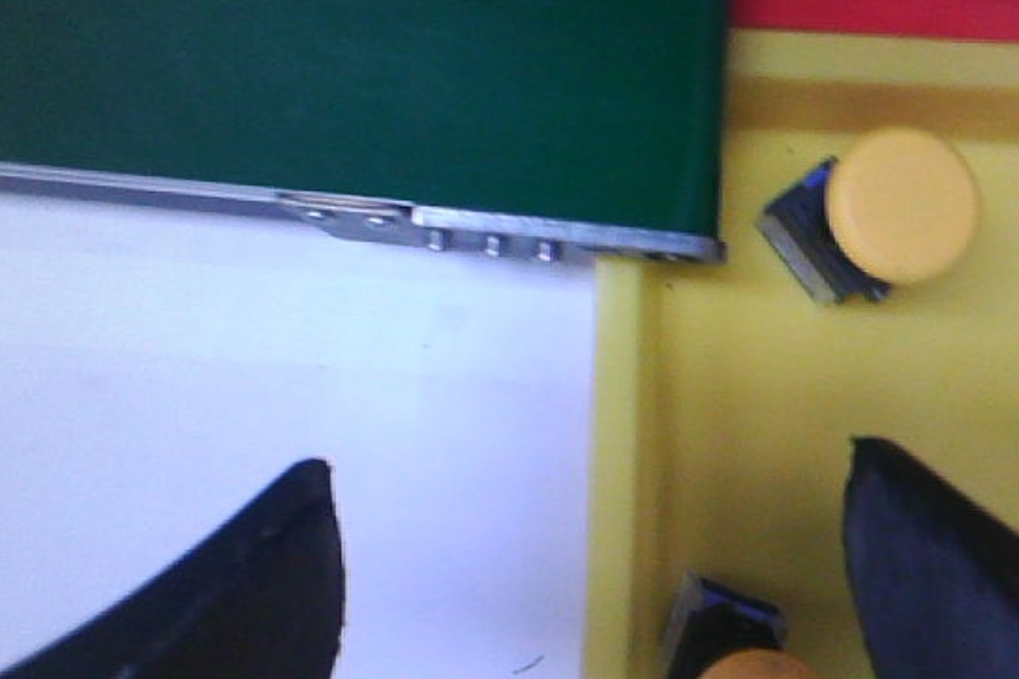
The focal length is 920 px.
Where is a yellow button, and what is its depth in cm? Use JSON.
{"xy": [901, 196], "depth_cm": 22.7}
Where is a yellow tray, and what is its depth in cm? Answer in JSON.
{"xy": [738, 385], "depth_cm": 29.9}
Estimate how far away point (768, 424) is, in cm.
29.8
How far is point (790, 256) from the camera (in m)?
0.287
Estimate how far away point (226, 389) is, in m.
0.293
